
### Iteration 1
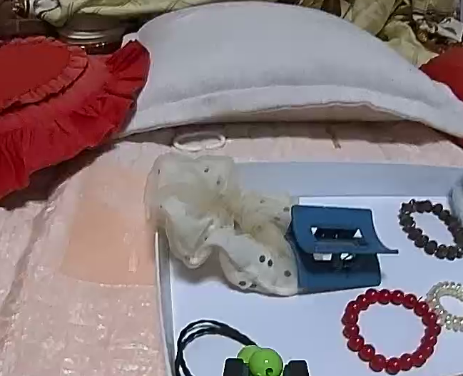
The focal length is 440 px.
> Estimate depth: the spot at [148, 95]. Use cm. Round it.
42cm

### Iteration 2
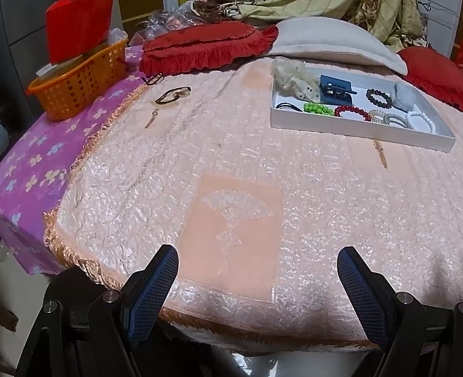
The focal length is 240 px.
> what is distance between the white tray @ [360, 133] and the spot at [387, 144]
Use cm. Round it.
5cm
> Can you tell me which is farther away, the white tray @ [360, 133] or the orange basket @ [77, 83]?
The orange basket
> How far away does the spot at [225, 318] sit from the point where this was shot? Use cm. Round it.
18cm
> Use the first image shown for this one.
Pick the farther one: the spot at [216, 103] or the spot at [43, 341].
The spot at [216, 103]
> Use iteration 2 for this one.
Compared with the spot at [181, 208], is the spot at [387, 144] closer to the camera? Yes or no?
No
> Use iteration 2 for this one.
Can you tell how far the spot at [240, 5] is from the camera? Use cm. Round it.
83cm
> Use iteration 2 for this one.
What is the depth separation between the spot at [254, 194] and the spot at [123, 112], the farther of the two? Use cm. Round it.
18cm
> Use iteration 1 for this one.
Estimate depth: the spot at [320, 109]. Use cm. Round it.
45cm
